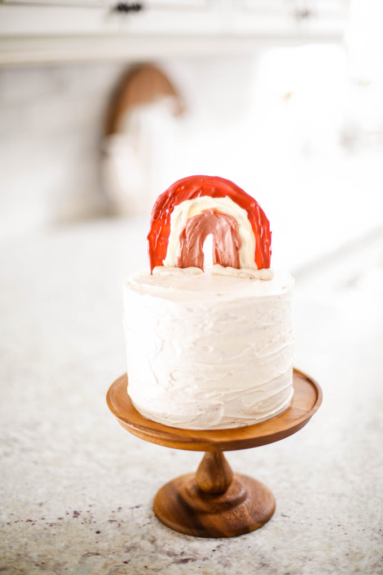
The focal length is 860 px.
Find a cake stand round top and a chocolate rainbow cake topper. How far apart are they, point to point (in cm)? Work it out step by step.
Cake stand round top: pixel (218, 436), depth ≈ 76.4 cm
Chocolate rainbow cake topper: pixel (206, 219), depth ≈ 82.0 cm
Offset across the image ≈ 19.8 cm
Depth offset = 82.0 - 76.4 = 5.6 cm
Distance = sqrt(offset across the image^2 + depth offset^2) = sqrt(19.8^2 + 5.6^2) = 20.6 cm
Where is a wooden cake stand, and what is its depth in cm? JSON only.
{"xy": [214, 474], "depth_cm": 86.3}
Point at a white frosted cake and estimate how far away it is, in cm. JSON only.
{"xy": [208, 317], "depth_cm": 75.4}
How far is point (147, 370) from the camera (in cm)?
79.0
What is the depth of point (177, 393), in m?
0.78
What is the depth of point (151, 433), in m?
0.77
